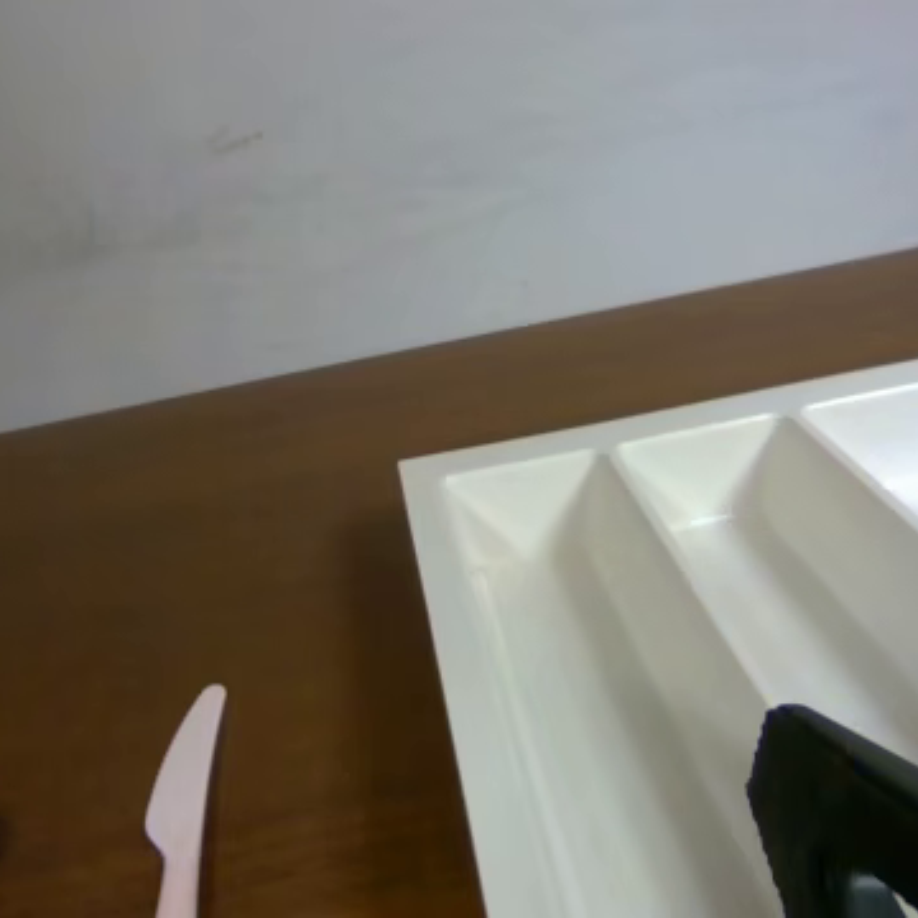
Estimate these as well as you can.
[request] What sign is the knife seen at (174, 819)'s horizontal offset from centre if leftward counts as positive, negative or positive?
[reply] Positive.
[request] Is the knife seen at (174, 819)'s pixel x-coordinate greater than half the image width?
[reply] No.
